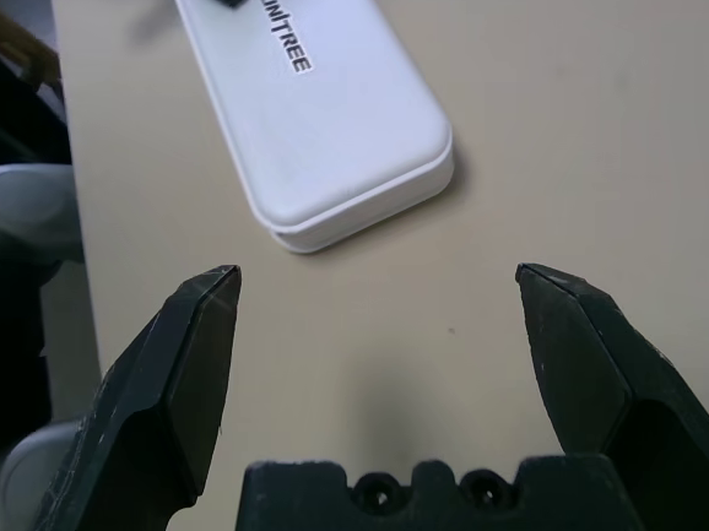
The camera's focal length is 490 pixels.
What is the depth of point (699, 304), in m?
0.171
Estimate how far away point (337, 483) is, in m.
0.061
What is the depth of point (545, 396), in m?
0.104
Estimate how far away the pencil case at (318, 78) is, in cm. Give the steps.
Actual span ~ 8.7 cm
Opposite edges: (217, 117), (403, 47)
Span in the image = sqrt((403 - 217)**2 + (117 - 47)**2) = 199 px
Depth = focal length * actual span / span in the image = 490 * 8.7 / 199 = 21.4 cm
